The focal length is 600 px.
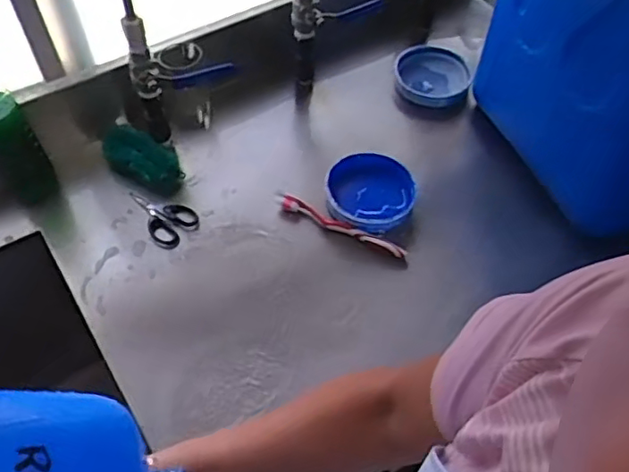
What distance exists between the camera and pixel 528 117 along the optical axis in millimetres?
803

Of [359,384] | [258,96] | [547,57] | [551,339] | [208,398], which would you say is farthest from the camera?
[258,96]

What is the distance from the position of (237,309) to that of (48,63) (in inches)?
18.64

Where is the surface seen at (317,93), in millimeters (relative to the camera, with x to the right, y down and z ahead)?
(5, -233, 977)

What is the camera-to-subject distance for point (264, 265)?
0.75m

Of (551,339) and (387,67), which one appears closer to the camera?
(551,339)

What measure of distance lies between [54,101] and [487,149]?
0.60 m

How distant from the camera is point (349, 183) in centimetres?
82.1

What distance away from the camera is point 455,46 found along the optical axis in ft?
3.75

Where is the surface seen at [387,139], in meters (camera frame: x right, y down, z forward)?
(0.124, -0.163, 1.017)

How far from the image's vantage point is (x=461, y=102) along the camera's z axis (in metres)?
0.95

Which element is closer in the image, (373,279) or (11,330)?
(373,279)

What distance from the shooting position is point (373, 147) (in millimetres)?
1026

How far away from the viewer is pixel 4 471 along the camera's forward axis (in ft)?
1.16

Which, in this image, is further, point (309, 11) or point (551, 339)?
point (309, 11)

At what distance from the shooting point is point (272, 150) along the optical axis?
995mm

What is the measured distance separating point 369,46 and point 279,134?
22.5 cm

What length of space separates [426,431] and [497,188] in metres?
0.43

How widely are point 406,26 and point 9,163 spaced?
2.191ft

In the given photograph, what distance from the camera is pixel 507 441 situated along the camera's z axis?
0.28 m

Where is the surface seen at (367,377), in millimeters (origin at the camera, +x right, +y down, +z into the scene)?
(45, 119, 504)

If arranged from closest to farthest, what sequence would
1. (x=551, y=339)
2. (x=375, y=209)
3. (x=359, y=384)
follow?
(x=551, y=339)
(x=359, y=384)
(x=375, y=209)

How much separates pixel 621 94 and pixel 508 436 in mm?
487
